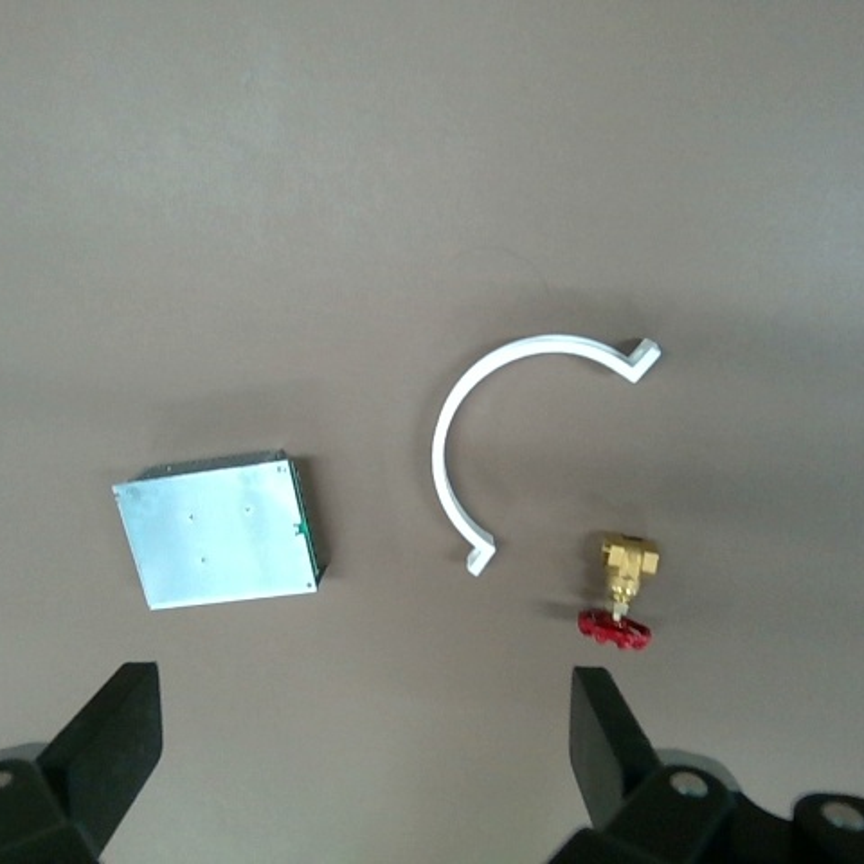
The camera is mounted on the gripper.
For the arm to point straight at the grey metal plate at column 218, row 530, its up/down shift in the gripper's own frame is 3.0cm down.
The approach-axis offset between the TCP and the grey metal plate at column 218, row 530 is 32.3cm.
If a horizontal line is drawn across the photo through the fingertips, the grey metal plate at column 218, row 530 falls above it.
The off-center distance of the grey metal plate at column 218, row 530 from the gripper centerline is 12.4cm to the left.
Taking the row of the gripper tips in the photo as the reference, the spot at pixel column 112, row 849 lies below it.
